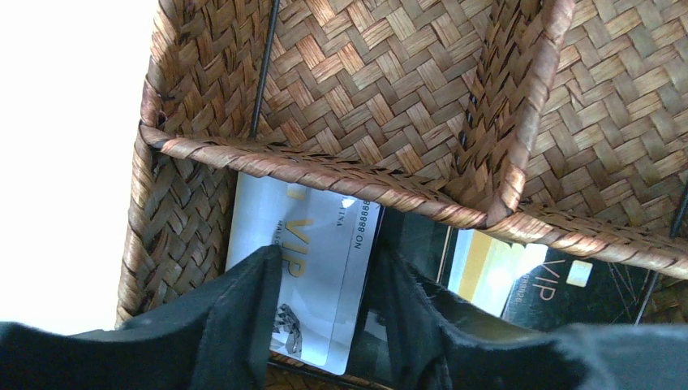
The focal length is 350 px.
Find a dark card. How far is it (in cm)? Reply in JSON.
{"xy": [568, 292], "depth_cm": 15.4}
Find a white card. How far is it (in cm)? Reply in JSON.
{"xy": [300, 236], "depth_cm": 14.9}
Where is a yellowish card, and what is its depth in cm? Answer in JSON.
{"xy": [487, 260], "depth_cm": 14.8}
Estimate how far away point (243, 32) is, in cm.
13.1
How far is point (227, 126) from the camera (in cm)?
14.2
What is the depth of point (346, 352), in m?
0.156
